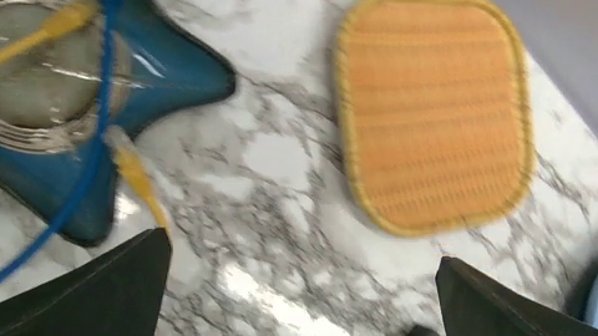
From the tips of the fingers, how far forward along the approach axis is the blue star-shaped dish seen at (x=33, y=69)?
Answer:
16.7 centimeters
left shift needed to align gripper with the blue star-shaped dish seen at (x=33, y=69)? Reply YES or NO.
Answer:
YES
